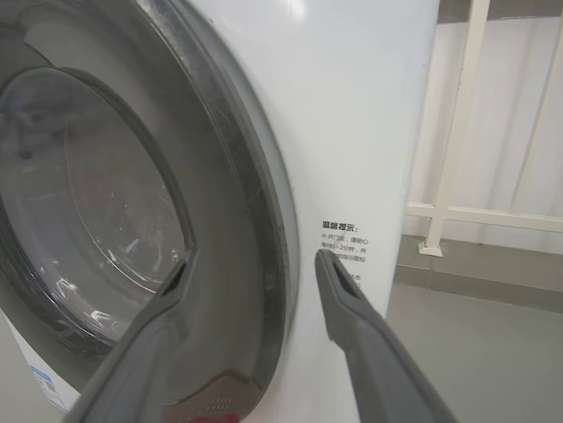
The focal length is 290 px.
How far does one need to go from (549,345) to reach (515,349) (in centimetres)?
10.5

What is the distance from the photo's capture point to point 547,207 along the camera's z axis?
1.023 m

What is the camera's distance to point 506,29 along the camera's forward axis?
36.90 inches

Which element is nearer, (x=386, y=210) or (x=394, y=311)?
(x=386, y=210)

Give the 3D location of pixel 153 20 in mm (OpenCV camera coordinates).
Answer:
(-63, -94, 141)

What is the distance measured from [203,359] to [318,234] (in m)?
0.138

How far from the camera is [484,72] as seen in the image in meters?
0.983

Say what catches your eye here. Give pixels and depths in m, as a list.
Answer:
- white railing [513,220]: 1.020 m
- pale wall [498,106]: 0.996 m

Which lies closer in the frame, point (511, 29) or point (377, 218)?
point (377, 218)

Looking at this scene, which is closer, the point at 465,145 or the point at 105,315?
the point at 105,315

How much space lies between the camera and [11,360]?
2.162ft

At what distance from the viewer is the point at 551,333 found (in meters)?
0.837

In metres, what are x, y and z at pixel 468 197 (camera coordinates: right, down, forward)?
(0.659, -0.046, 1.092)

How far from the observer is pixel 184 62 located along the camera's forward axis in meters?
0.147

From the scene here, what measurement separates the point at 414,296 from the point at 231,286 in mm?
957

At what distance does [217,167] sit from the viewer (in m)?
0.161

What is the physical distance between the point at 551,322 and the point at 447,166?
0.554m

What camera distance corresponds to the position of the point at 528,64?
0.943 metres
